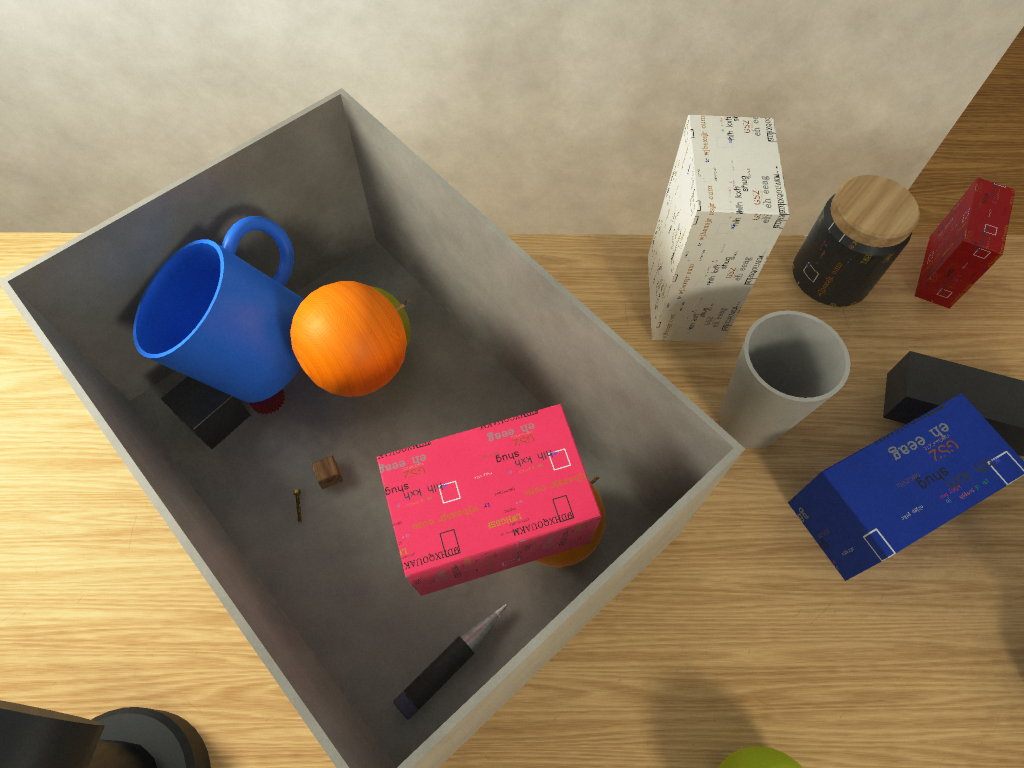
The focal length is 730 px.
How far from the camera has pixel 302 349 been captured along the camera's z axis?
0.481 m

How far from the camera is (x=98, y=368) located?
1.807 ft

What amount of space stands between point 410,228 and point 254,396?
18.0 centimetres

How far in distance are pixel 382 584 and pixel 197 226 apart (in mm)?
291

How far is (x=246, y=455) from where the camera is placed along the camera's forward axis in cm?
57.8

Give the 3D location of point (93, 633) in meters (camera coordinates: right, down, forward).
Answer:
(-0.297, 0.177, 0.517)

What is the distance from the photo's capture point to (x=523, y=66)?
36.40 inches

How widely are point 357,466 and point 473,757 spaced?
226mm

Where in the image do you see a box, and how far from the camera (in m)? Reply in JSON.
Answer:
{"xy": [966, 243], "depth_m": 0.590}

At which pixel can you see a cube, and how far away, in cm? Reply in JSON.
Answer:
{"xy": [206, 410], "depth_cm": 55.2}

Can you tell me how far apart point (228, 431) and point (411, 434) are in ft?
0.477

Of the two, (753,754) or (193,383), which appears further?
(193,383)

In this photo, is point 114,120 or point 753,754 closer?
point 753,754

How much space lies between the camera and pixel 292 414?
0.595m

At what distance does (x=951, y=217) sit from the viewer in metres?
0.647

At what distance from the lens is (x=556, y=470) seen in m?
0.412

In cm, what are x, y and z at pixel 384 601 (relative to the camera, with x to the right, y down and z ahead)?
(-9.2, 15.7, 52.7)

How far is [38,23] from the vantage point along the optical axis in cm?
86.7

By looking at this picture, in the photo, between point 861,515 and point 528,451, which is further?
point 861,515
